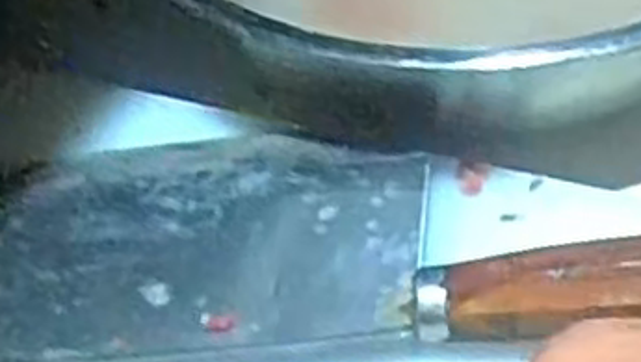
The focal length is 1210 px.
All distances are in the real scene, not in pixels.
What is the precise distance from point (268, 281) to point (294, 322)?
0.77 inches

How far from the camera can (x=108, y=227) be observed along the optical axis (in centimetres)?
41.4

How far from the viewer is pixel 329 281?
1.240 ft

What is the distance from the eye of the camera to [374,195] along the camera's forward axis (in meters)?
0.40

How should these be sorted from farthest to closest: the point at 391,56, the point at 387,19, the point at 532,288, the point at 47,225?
the point at 387,19 > the point at 47,225 > the point at 391,56 > the point at 532,288

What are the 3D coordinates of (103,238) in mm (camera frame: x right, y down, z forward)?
(-72, 19, 411)

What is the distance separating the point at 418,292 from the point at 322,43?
9.0cm

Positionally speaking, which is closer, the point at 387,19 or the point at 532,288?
the point at 532,288

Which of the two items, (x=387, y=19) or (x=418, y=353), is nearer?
(x=418, y=353)

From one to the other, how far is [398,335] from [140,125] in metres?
0.15

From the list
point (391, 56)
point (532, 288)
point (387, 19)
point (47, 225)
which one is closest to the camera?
point (532, 288)

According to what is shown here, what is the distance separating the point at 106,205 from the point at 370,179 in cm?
9.2

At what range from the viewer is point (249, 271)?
386 mm

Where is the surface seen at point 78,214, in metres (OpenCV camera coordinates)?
(-0.082, 0.012, 0.423)

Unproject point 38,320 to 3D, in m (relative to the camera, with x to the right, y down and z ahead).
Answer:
(-0.089, 0.044, 0.391)

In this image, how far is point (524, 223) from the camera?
398 millimetres

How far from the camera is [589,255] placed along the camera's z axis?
345 mm

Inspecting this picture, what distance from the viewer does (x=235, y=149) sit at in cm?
43.3

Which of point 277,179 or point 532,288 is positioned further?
point 277,179

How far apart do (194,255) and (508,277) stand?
108mm

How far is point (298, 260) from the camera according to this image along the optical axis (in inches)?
15.18

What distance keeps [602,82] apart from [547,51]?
0.180ft

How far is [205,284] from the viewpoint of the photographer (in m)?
0.39
